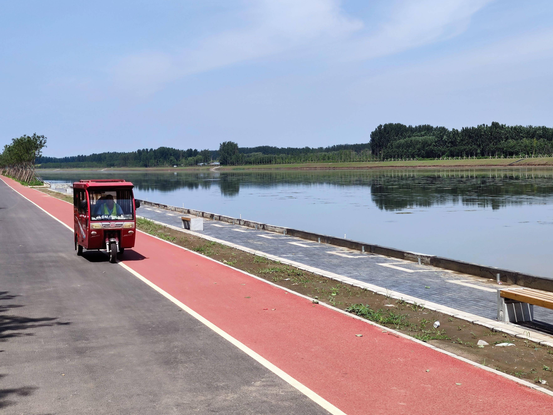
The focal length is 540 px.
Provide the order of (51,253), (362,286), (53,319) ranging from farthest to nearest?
(51,253) → (362,286) → (53,319)

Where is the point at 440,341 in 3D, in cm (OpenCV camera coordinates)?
(267, 217, 876)

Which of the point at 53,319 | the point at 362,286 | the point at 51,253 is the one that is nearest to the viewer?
the point at 53,319

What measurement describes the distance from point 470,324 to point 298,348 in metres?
3.40

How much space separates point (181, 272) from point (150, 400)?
8637mm

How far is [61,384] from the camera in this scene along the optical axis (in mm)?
6948

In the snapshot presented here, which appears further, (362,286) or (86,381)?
(362,286)

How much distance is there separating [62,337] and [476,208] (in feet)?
120

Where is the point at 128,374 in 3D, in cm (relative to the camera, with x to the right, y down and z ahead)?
(-200, 225, 728)

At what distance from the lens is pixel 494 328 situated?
9248mm

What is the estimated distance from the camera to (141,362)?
25.5ft

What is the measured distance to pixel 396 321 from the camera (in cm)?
981

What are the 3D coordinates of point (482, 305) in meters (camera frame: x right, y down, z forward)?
(4.33, 2.06, 11.36)

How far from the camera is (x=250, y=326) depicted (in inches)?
376

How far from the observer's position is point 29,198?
161 feet

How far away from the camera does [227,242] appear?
21.4m

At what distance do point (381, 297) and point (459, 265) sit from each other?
448 cm

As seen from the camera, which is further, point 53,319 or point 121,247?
point 121,247

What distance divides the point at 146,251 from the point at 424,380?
44.6 feet

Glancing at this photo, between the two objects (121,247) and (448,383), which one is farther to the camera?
(121,247)

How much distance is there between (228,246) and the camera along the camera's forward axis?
20123 millimetres

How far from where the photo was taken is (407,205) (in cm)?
4449

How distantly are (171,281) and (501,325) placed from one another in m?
7.88
